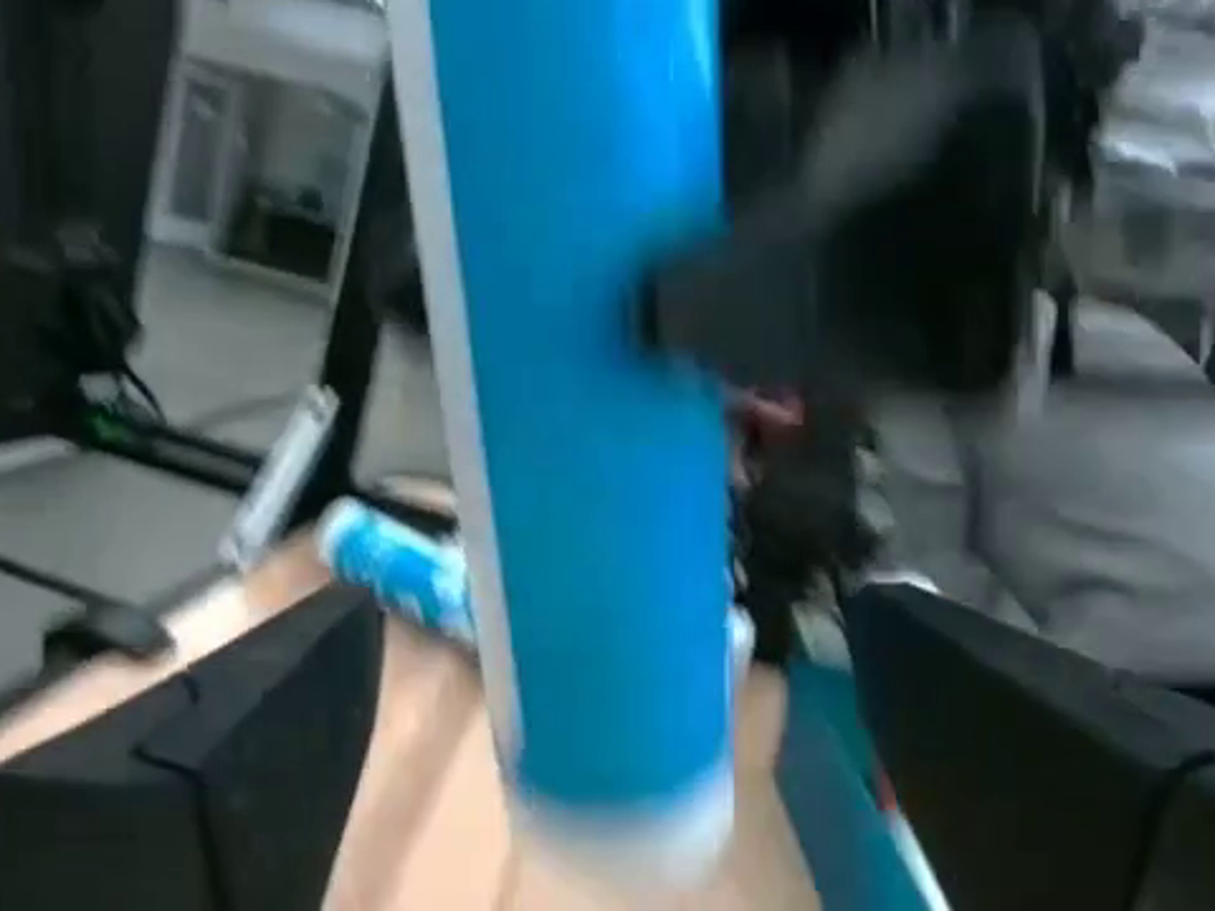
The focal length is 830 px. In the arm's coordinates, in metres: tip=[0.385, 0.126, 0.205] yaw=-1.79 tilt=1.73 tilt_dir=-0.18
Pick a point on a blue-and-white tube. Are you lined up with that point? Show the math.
Blue-and-white tube: pixel (558, 89)
Spot straight below the gripper: (613, 596)
Gap right in the picture ≈ -0.022 m
Gap up in the picture ≈ 0.006 m
Picture right, in the arm's axes = (cos(yaw), sin(yaw)) = (cos(-1.79), sin(-1.79)) = (-0.217, -0.976)
Picture up, in the arm's axes = (-sin(yaw), cos(yaw)) = (0.976, -0.217)
Move = gap right * picture right + gap up * picture up = -0.022 * (-0.217, -0.976) + 0.006 * (0.976, -0.217) = (0.011, 0.020) m
Target = tip + move = (0.385, 0.126) + (0.011, 0.020) = (0.396, 0.146) m
Length of the move = sqrt(0.011^2 + 0.020^2) = 0.023 m
Lined up (within 0.02 m)? 0.023 >= 0.02, so no
